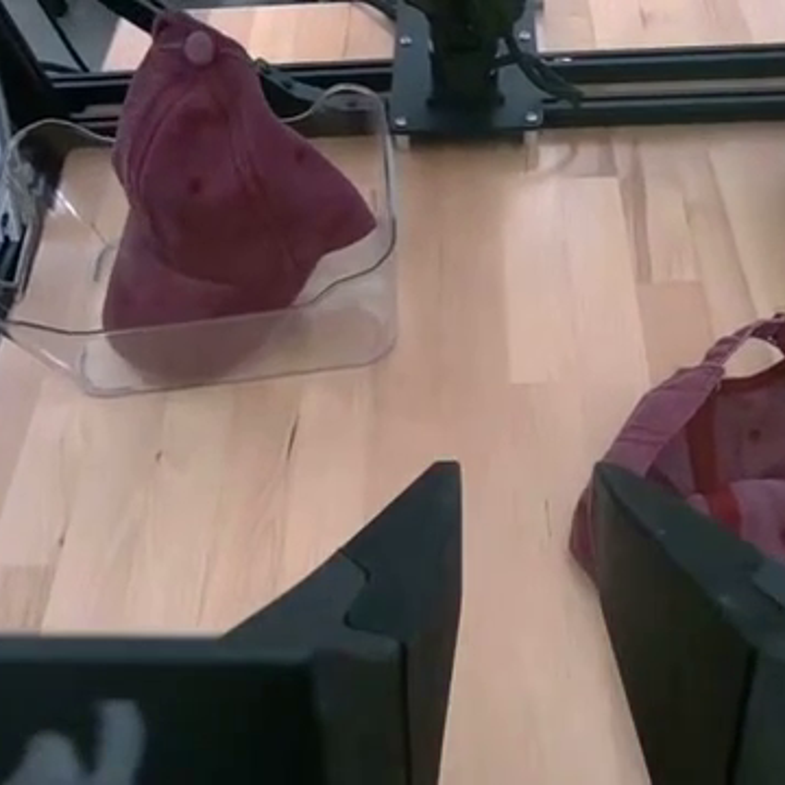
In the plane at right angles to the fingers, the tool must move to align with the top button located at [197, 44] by 6 in to the left and 4 in up.
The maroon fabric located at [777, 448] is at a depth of 18 in.
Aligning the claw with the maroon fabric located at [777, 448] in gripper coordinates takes 8 in to the right and 6 in down.
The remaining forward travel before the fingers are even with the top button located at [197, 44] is 13 in.
